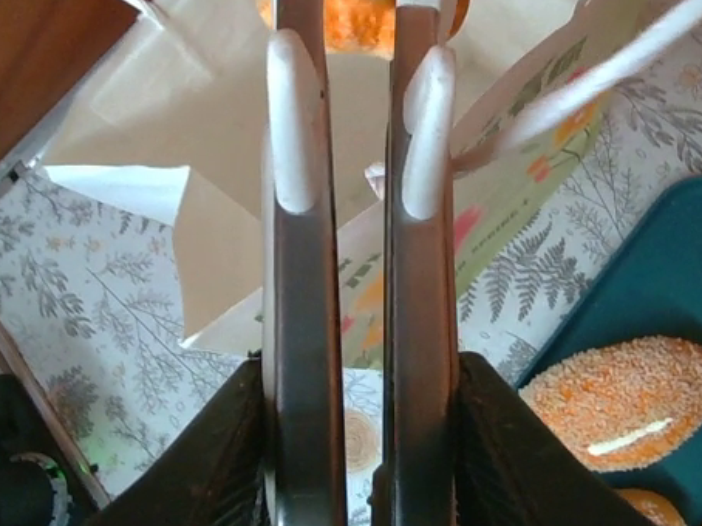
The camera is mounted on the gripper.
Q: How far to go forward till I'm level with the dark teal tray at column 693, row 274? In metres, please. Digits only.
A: 0.230
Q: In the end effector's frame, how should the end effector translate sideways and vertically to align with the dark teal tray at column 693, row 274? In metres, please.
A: right: 0.209, down: 0.142
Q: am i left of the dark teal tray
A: Yep
